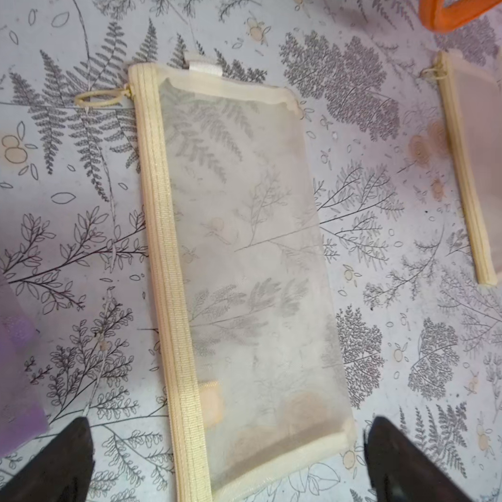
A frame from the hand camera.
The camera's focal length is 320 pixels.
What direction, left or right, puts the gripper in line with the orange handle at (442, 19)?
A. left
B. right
B. right
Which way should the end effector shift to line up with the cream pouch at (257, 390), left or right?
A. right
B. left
A. right
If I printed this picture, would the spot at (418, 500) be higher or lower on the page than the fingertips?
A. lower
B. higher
A. lower
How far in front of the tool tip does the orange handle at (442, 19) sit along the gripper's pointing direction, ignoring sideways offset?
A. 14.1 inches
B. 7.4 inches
B. 7.4 inches
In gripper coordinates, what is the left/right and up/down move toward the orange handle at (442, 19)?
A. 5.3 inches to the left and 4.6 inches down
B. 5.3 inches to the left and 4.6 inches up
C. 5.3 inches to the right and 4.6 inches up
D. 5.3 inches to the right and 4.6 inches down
C. 5.3 inches to the right and 4.6 inches up
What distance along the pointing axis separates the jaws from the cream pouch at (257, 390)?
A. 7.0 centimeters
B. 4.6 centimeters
A. 7.0 centimeters
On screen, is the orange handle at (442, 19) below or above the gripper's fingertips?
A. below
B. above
B. above
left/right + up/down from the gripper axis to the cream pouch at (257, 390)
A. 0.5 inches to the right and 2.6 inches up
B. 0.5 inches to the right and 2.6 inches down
B. 0.5 inches to the right and 2.6 inches down
